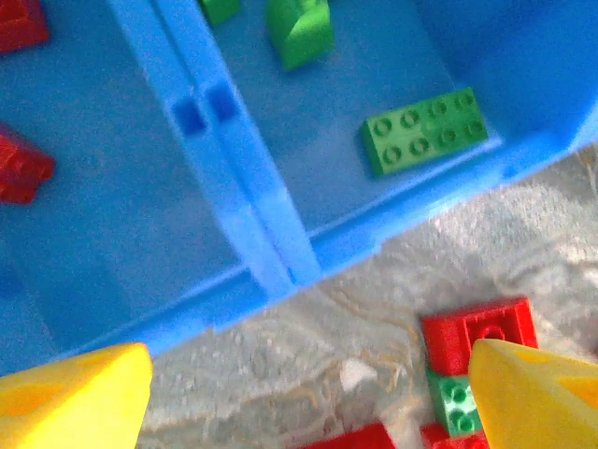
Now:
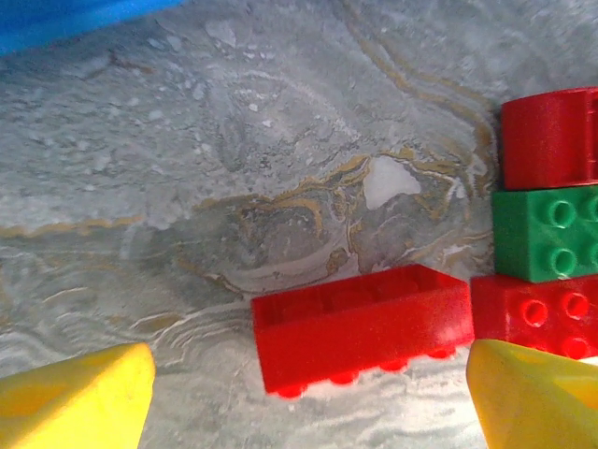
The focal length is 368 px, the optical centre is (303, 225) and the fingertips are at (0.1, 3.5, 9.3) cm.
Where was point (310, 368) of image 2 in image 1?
out of view
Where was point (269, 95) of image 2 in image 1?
[278, 333]
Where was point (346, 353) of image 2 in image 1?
out of view
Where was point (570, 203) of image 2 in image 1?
[464, 389]
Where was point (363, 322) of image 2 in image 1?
out of view
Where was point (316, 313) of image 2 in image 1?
out of view
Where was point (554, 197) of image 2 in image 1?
[456, 383]
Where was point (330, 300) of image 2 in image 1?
out of view
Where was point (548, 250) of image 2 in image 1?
[456, 417]
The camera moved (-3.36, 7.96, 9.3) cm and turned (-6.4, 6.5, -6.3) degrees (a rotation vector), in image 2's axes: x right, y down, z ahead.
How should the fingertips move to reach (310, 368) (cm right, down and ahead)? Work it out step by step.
In image 1: out of view, so can't triangulate
Estimated depth ~ 10.1 cm
Right of the camera = (x - centre x) * depth / focal length = (310 - 303) * 10.1 / 368 = 0.2 cm
Down from the camera = (y - centre y) * depth / focal length = (368 - 225) * 10.1 / 368 = 3.9 cm
Offset = (right, down, depth) - fingertips = (0.2, 3.9, 10.1) - (0.1, 3.5, 9.3) = (0.1, 0.4, 0.8) cm
Between the fingers? maybe
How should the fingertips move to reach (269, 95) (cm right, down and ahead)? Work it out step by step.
In image 1: (278, 333)
Lens distortion: small
Without the rotation = (278, 333) rotated by (6.4, -6.5, 6.3) degrees = (227, 285)
Parallax in y = 285 - 95 = 190 px
Pixels from centre = 285 - 225 = 60 px
Depth = (focal length * move down - pixels from centre * move ahead) / parallax = (368 * 7.96 - 60 * 9.3) / 190 = (2929.28 - 558) / 190 = 2371.28 / 190 = 12.5 cm
Right of the camera = (x - centre x) * depth / focal length = (269 - 303) * 12.5 / 368 = -1.2 cm
Down from the camera = (y - centre y) * depth / focal length = (95 - 225) * 12.5 / 368 = -4.4 cm
Offset = (right, down, depth) - fingertips = (-1.2, -4.4, 12.5) - (0.1, 3.5, 9.3) = (-1.3, -7.9, 3.2) cm
Between the fingers? no
